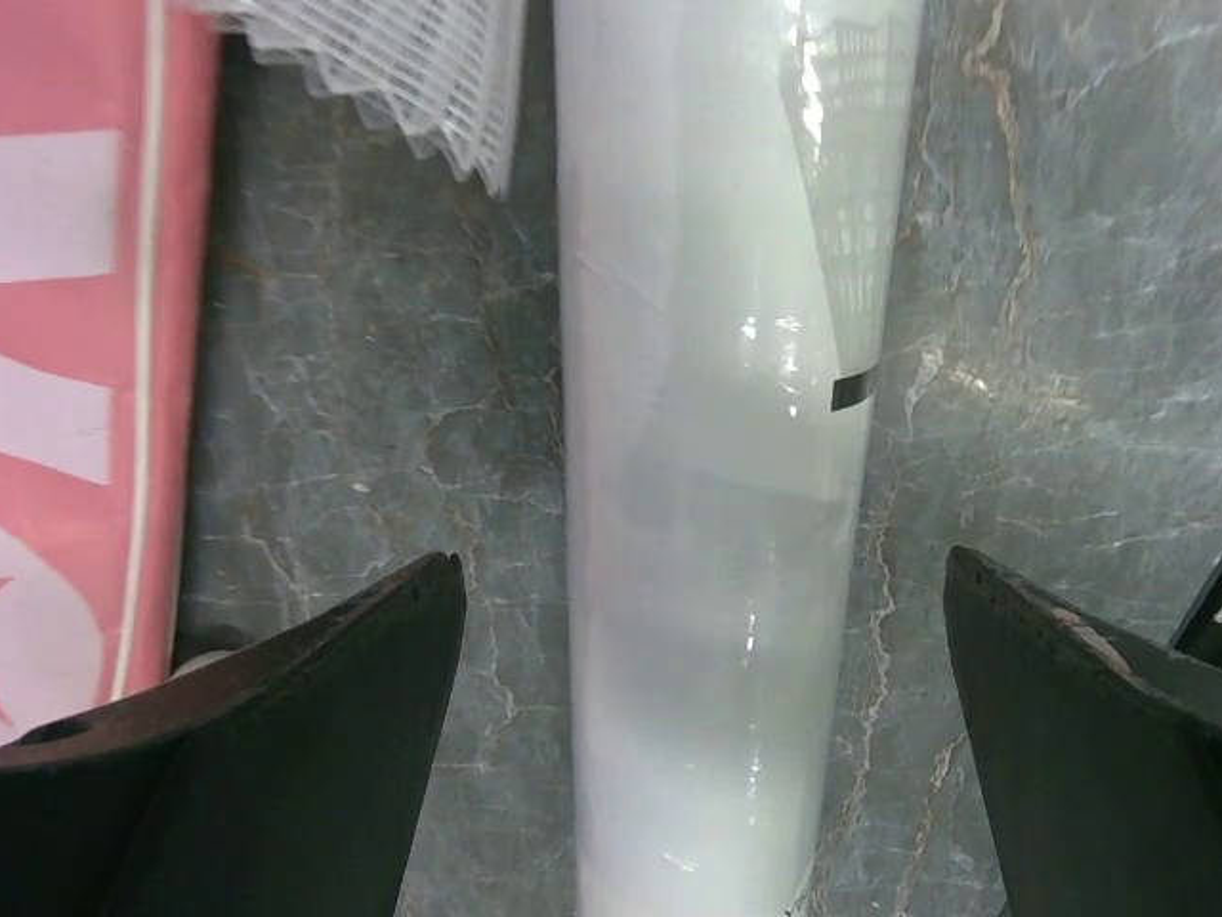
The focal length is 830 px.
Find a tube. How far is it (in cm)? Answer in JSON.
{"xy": [713, 383], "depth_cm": 15.0}
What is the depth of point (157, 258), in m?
0.175
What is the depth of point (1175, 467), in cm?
21.2
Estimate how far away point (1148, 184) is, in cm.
18.7
